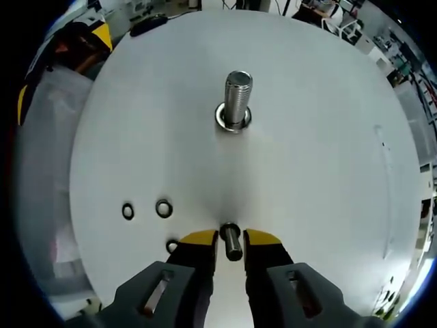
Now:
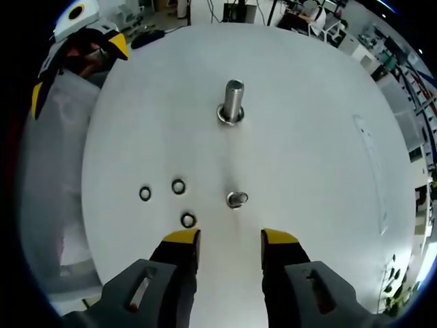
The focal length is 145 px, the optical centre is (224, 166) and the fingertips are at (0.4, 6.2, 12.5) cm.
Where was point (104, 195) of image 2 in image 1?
[91, 204]
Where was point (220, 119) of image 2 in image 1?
[220, 125]
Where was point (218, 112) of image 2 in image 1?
[218, 115]
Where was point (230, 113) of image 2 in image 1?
[232, 117]
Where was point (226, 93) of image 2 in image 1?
[226, 90]
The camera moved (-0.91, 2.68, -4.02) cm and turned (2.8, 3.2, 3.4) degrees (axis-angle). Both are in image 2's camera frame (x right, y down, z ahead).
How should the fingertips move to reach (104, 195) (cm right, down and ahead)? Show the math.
Same point in image 1: (91, 204)
Lens distortion: too large to triangulate
Depth by eye: about 15.5 cm
Right of the camera: about -17.7 cm
Down from the camera: about 4.2 cm
Offset = (right, down, depth) - fingertips = (-17.7, 4.2, 15.5) - (0.4, 6.2, 12.5) = (-18.1, -2.0, 3.0) cm
Between the fingers? no
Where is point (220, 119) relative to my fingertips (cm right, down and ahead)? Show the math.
Same point in image 1: (220, 125)
Lens distortion: small
Without the rotation = (220, 125) rotated by (-2.8, -3.2, -3.4) degrees = (210, 133)
Parallax in y = 133 - 119 = 14 px
Pixels from centre = 133 - 166 = -33 px
Depth = (focal length * move down - pixels from centre * move ahead) / parallax = (145 * 2.68 - (-33) * (-4.02)) / 14 = (388.6 - 132.66) / 14 = 255.94 / 14 = 18.3 cm
Right of the camera: about -0.5 cm
Down from the camera: about -6.1 cm
Offset = (right, down, depth) - fingertips = (-0.5, -6.1, 18.3) - (0.4, 6.2, 12.5) = (-0.9, -12.3, 5.8) cm
Between the fingers? no
